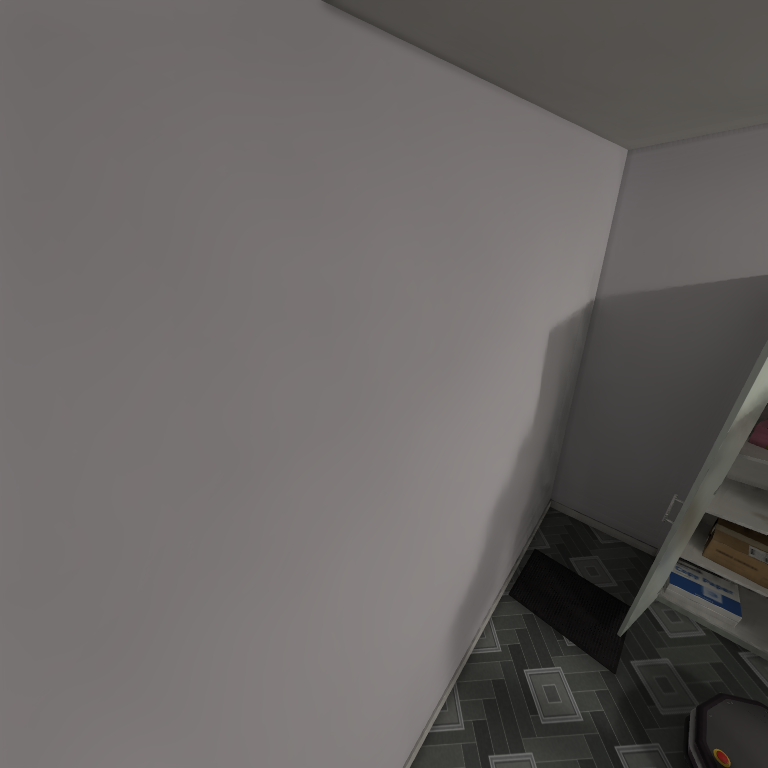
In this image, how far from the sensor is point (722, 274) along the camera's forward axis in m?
1.436

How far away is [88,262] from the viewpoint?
0.259 meters

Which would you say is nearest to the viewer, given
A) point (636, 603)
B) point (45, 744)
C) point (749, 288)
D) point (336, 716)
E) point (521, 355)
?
point (45, 744)

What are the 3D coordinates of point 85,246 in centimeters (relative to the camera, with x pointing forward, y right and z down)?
(25.5, -25.3, -11.6)

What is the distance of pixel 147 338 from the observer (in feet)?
0.988

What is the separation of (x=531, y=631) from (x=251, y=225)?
249.9cm

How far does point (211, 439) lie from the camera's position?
1.222 ft

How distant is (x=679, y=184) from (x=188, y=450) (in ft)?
7.188

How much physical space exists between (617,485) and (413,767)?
6.621 feet

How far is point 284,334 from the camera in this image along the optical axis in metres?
0.408

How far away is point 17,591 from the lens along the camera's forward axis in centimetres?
27.9

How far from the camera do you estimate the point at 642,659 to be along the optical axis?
1685mm

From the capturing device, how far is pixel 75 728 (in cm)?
34.4

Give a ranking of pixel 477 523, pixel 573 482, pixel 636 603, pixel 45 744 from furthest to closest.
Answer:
pixel 573 482 → pixel 636 603 → pixel 477 523 → pixel 45 744

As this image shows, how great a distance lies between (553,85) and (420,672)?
1890 mm

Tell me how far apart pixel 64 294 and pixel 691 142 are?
7.271 feet

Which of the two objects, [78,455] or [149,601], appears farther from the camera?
[149,601]

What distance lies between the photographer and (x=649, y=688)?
158.2cm

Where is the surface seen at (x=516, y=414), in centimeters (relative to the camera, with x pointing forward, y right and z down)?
(126.4, 55.6, 12.8)

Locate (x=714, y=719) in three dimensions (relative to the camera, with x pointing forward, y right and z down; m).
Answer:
(1.299, 1.426, 1.448)

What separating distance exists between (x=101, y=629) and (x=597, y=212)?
1.967 meters

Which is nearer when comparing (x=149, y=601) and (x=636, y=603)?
(x=149, y=601)
